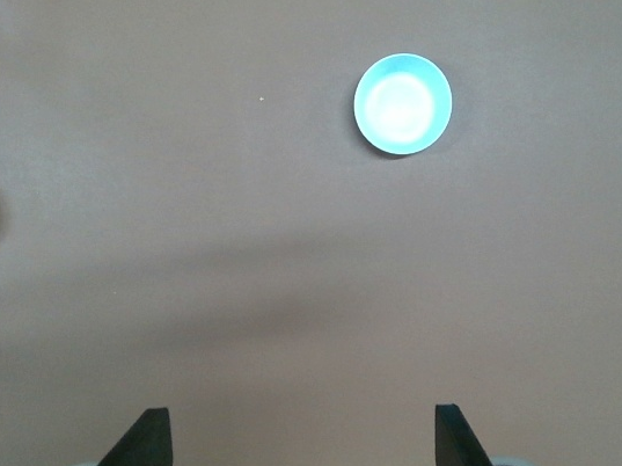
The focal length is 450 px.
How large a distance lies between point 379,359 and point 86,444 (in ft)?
1.583

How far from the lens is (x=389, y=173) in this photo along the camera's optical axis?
0.606m

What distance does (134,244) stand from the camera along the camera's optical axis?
651 millimetres

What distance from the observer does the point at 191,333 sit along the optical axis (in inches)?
26.15

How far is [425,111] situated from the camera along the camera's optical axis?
58.4 centimetres

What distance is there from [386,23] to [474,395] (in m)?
0.532

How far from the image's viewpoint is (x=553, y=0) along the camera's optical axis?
1.826 feet

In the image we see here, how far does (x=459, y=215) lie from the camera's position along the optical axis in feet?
1.985

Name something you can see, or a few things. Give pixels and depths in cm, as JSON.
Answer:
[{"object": "blue bowl", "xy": [402, 103], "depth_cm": 58.7}]

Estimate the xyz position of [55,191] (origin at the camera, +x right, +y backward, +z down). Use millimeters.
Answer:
(-361, -649, -57)

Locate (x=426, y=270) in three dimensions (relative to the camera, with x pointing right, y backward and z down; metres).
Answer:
(0.162, -0.620, 0.053)

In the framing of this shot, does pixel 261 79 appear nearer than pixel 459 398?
Yes

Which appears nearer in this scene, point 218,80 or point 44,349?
point 218,80

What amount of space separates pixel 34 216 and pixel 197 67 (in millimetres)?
318

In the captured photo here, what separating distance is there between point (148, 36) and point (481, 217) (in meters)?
0.505

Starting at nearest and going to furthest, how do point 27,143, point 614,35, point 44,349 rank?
1. point 614,35
2. point 27,143
3. point 44,349

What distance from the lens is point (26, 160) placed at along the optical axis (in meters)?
0.646

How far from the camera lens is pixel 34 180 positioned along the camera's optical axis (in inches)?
25.56
